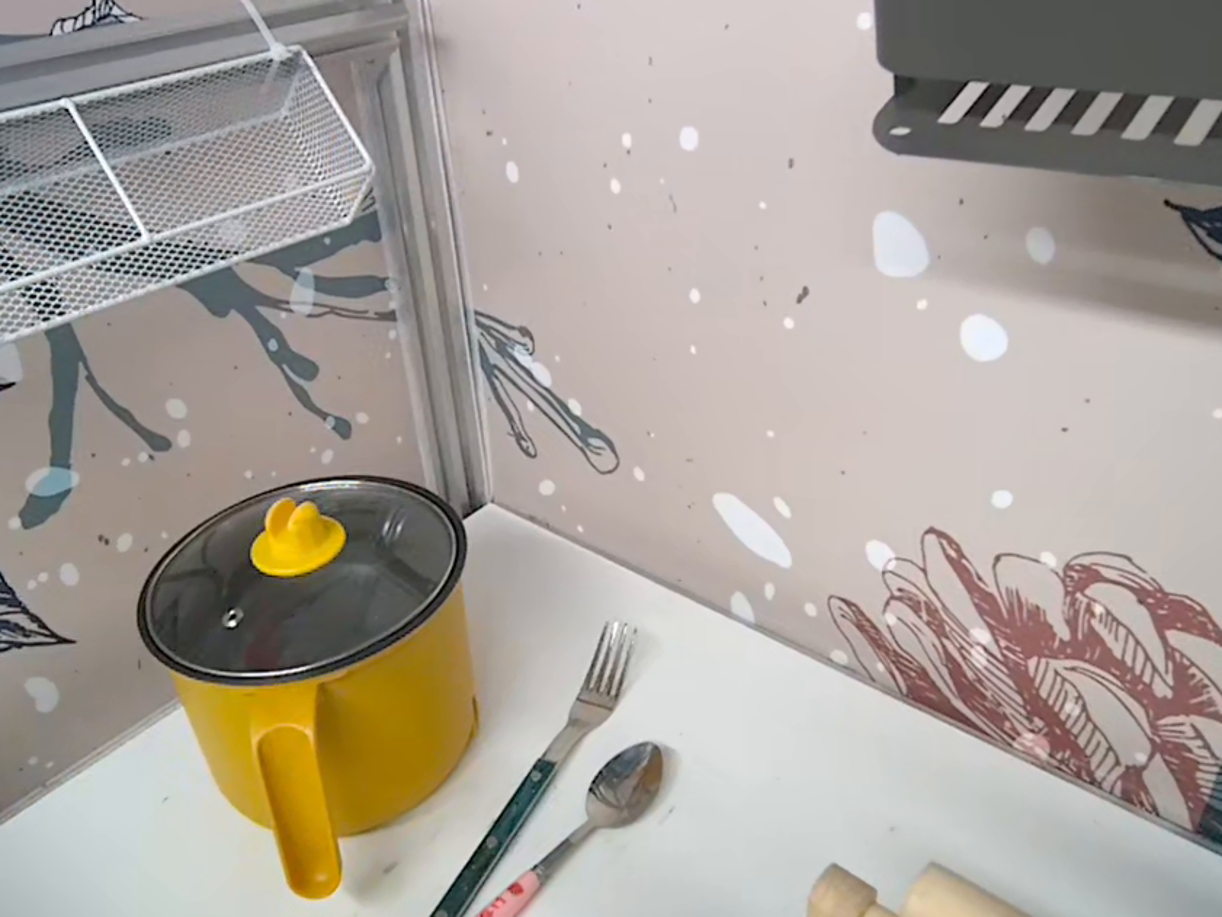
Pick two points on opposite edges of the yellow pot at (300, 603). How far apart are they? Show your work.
Physical size ≈ 14.6 cm
Edge pixels: (199, 741), (463, 606)
Size in the image = √((463 − 199)² + (741 − 606)²) = 297 px
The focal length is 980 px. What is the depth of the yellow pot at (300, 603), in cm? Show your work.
Distance from the camera = focal length × physical size ÷ size in the image = 980 × 14.6 ÷ 297 = 48.2 cm
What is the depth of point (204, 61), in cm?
52.7
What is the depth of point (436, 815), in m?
0.54
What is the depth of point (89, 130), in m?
0.50
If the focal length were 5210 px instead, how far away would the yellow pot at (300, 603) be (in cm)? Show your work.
Distance from the camera = focal length × physical size ÷ size in the image = 5210 × 14.6 ÷ 297 = 256.1 cm
